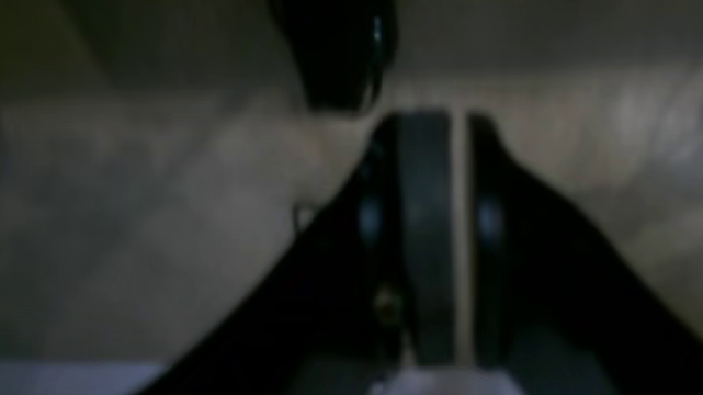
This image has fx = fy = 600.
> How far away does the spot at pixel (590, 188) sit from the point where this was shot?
roughly 31.2 inches
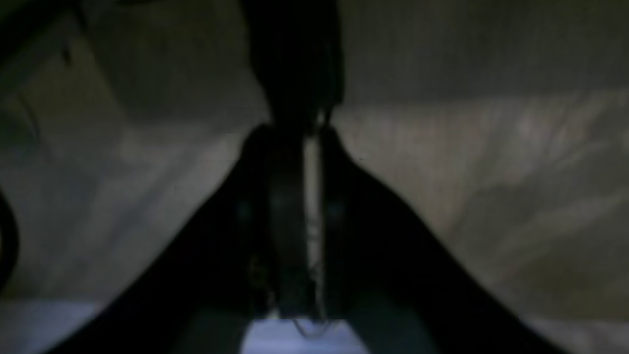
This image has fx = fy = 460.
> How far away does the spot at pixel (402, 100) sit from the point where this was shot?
roughly 27.5 inches
